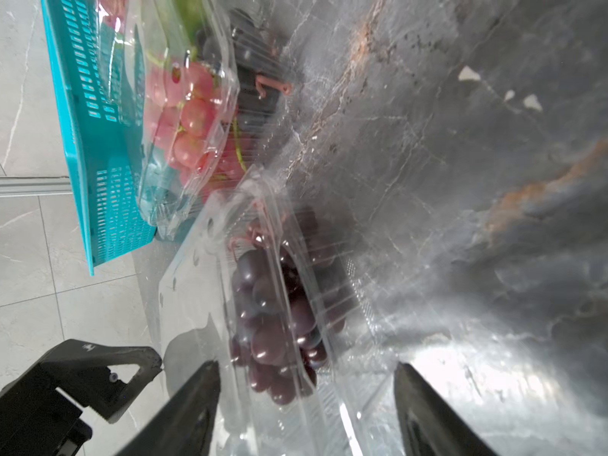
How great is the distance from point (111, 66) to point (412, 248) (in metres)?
0.296

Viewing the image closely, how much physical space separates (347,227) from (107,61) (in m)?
0.269

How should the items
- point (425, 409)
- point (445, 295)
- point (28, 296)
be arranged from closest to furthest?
point (425, 409) < point (445, 295) < point (28, 296)

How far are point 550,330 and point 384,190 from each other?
84 millimetres

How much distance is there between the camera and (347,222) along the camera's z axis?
15.5 centimetres

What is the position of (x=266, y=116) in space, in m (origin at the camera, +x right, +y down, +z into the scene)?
(-0.029, -0.081, 0.199)

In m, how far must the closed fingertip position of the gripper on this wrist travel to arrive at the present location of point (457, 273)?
0.076

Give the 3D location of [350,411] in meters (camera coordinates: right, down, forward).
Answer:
(0.033, 0.120, 0.177)

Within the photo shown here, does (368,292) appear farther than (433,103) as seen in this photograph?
Yes

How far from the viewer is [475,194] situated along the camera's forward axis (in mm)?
104

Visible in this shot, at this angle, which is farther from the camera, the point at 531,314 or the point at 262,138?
the point at 262,138

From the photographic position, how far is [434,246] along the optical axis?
0.119 metres

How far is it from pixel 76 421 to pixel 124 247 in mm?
323

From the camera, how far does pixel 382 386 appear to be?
0.501 feet

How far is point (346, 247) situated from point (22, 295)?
34.78 inches

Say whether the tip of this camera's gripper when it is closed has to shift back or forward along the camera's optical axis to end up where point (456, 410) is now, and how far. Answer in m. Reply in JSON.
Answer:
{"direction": "forward", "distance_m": 0.027}

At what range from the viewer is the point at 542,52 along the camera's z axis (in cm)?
8.4

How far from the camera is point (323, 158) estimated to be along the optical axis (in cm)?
16.2

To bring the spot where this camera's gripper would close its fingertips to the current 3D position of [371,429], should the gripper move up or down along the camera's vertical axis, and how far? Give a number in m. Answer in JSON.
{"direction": "down", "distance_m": 0.071}

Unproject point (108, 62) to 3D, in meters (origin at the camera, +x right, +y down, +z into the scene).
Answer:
(-0.182, -0.144, 0.243)

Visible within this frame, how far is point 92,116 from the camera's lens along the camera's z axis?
0.252 m

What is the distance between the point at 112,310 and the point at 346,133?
868 mm

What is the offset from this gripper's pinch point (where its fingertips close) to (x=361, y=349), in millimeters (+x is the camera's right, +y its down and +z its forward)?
(34, 21, 66)

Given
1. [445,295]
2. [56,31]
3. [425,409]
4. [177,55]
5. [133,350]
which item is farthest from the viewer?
[56,31]

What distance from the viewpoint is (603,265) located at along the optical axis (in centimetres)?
8.1

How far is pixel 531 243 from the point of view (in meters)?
0.093
